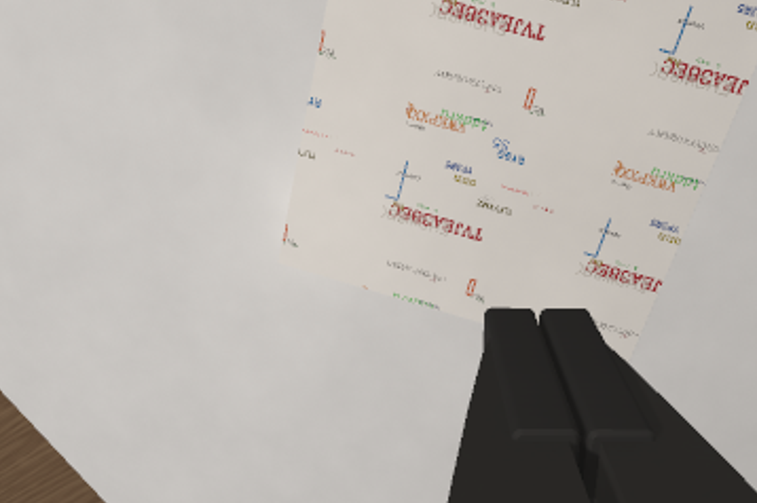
Question: Moving forward 67 centimetres along where it's aimed, does the hand stay short of the surface at (214,474)? (Y/N)
Answer: N.

Question: Could you work out how far sideways the hand must move to line up with the surface at (214,474)? (Unit: centimetres)
Answer: left by 15.2

Question: camera view, up or down, to get the fingers pointed at the surface at (214,474)
Answer: down

